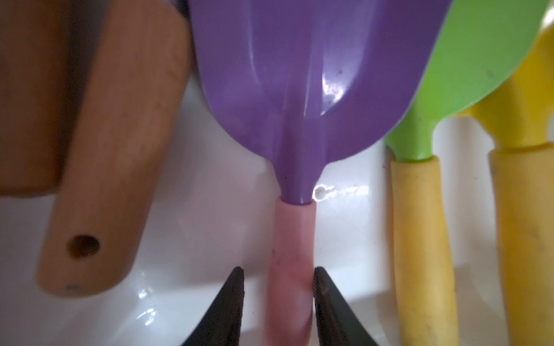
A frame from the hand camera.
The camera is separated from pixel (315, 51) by 7 centimeters.
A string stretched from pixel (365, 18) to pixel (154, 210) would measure 11 centimeters.
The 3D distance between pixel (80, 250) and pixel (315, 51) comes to 9 centimeters.
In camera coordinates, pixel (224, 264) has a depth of 10 centimeters.
